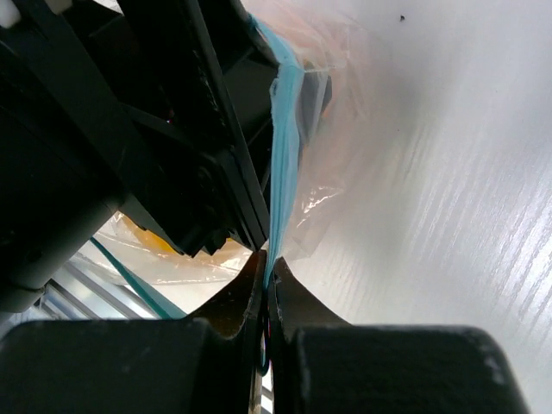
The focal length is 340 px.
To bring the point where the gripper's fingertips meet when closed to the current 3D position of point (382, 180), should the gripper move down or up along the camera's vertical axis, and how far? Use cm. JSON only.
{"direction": "up", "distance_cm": 3.6}

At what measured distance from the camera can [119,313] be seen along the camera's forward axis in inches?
11.70

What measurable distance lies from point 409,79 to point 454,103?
2.5 centimetres

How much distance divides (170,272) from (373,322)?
15.8cm

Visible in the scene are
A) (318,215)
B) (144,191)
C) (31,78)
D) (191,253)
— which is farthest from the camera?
(318,215)

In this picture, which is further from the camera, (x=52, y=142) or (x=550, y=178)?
(x=550, y=178)

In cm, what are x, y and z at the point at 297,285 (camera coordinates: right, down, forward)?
(0.6, 2.3, 10.3)

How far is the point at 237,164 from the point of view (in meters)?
0.092

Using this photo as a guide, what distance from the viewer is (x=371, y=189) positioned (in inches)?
7.19

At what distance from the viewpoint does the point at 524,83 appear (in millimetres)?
146

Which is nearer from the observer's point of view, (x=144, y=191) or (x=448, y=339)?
(x=448, y=339)

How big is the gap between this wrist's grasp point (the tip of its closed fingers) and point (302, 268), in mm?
63

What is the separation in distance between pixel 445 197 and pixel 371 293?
6.5 centimetres

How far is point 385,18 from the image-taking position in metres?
0.170

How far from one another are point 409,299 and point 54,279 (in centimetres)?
34.0

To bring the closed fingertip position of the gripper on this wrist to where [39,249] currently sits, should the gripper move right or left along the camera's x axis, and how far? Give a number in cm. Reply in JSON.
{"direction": "left", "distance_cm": 5.4}

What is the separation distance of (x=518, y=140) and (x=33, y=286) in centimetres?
19.0

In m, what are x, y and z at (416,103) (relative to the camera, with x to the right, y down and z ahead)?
(0.070, -0.053, 0.168)

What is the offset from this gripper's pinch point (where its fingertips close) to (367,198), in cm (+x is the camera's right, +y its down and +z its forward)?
(5.4, -2.6, 3.5)

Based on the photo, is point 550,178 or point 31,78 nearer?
point 31,78

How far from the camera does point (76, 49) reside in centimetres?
6.3

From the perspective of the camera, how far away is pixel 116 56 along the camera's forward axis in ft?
0.404

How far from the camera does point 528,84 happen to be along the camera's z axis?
14.6 centimetres

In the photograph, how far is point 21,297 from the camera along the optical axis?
86mm

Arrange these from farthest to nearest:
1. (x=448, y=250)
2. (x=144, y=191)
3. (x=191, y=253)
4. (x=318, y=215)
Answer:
(x=318, y=215) → (x=448, y=250) → (x=191, y=253) → (x=144, y=191)

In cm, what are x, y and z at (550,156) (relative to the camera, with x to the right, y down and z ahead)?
(11.9, -2.3, 14.5)

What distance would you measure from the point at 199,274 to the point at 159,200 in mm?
165
